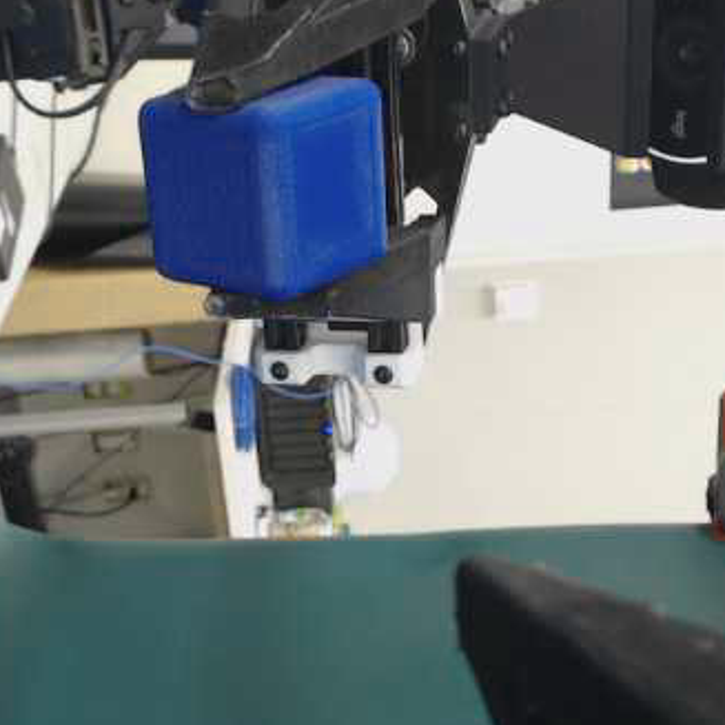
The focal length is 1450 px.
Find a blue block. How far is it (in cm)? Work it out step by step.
Position in the image: (264, 189)
Edge pixels: (151, 204), (385, 179)
Apparent span = sqrt((385 - 151)**2 + (204 - 179)**2) = 235 px
Actual span ~ 5.2 cm
Depth = focal length * actual span / apparent span = 1450 * 5.2 / 235 = 32.1 cm
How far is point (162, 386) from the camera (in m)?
2.53
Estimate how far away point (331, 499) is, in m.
2.67
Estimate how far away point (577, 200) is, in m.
2.75
